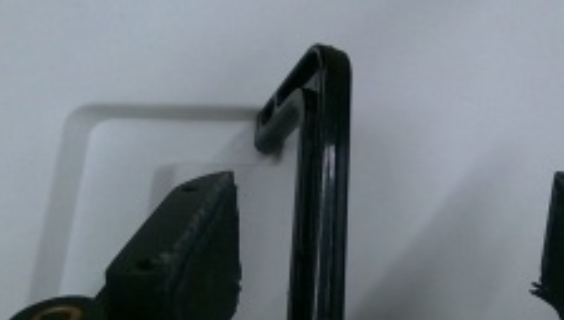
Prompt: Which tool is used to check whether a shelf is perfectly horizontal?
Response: A spirit level

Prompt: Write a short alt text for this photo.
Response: A glossy black bar with a hooked top stands against a pale surface, between two dark gripper fingers.

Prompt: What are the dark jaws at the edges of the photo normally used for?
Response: They are normally used to close around objects so they can be held and moved.

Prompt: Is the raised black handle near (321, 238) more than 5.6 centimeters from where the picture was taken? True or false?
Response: true

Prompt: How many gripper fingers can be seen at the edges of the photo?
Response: Two gripper fingers can be seen, one on the left and one on the right.

